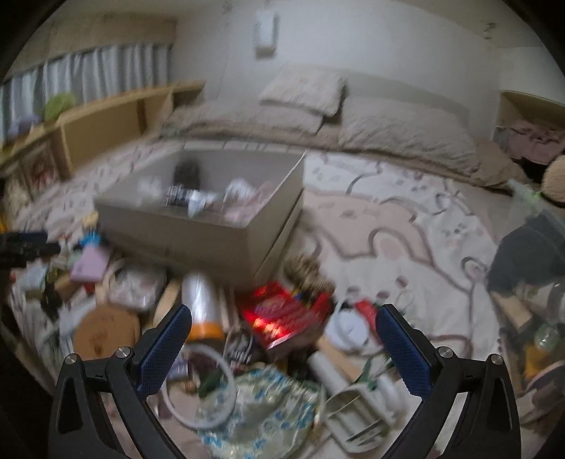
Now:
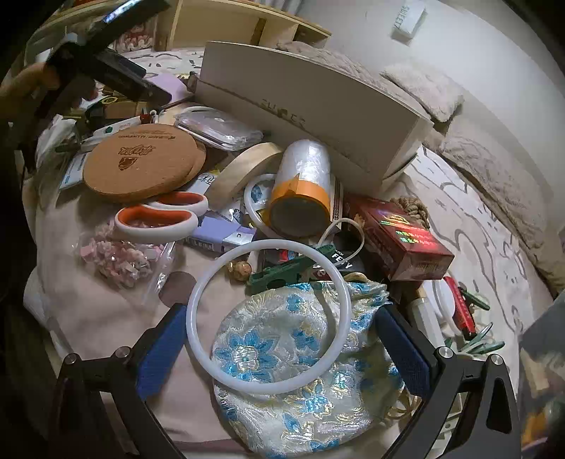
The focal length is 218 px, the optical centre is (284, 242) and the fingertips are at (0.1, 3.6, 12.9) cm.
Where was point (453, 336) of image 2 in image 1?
[378, 351]
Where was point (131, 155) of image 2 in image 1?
[98, 342]
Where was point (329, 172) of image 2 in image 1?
[213, 296]
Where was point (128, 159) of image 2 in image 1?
[98, 347]
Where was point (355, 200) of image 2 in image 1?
[240, 303]
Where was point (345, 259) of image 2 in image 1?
[246, 353]
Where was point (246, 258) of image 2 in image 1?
[191, 378]
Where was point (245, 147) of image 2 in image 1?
[157, 298]
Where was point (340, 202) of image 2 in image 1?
[233, 305]
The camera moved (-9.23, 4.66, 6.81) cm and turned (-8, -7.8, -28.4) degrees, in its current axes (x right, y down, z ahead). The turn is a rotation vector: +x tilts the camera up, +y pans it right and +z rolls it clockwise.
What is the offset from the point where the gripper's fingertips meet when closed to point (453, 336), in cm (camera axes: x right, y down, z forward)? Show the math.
Match in image 1: (378, 351)
Lens distortion: too large to triangulate
Depth ≈ 14.2 cm
Right of the camera ≈ 15.5 cm
Down from the camera ≈ 8.6 cm
Offset = (right, down, depth) − fingertips = (15.5, 8.6, 14.2) − (0.1, 3.6, 12.9) = (15.4, 5.0, 1.3) cm
Between the fingers? no
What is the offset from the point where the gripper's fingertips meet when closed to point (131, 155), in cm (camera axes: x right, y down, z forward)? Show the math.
Match in image 1: (98, 342)
Lens distortion: too large to triangulate
Depth ≈ 12.4 cm
Right of the camera ≈ -11.5 cm
Down from the camera ≈ -6.6 cm
Offset = (right, down, depth) − fingertips = (-11.5, -6.6, 12.4) − (0.1, 3.6, 12.9) = (-11.6, -10.2, -0.5) cm
Between the fingers? no
